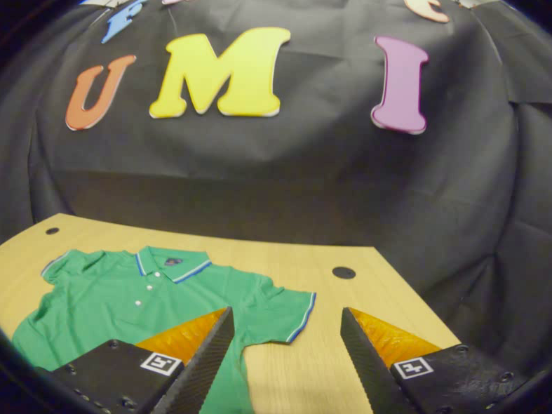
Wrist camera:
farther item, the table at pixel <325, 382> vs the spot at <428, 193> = the spot at <428, 193>
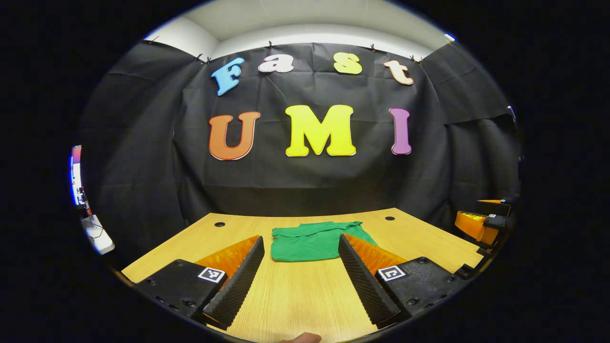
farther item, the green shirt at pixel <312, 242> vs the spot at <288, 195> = the spot at <288, 195>
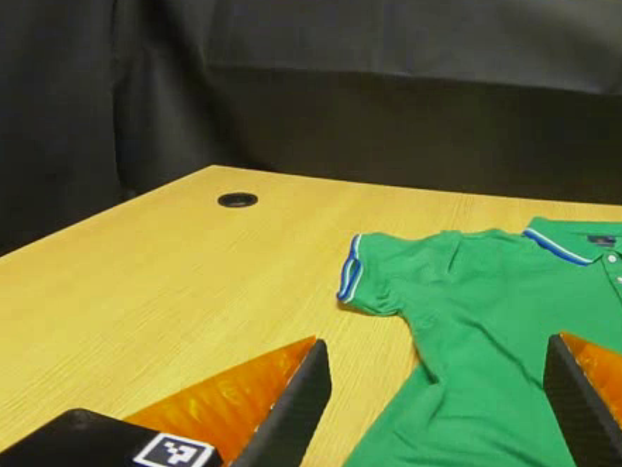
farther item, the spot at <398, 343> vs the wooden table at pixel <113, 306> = the wooden table at pixel <113, 306>
